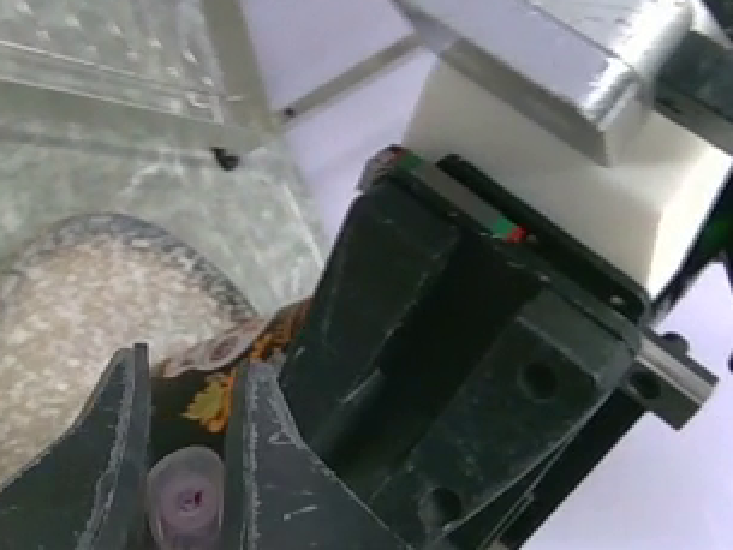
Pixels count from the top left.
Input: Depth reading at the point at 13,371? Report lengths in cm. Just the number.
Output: 38.4
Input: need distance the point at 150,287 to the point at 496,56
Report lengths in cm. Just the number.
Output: 37.3
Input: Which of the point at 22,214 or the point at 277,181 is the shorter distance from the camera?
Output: point at 22,214
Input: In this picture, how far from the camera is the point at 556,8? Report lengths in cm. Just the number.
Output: 14.4
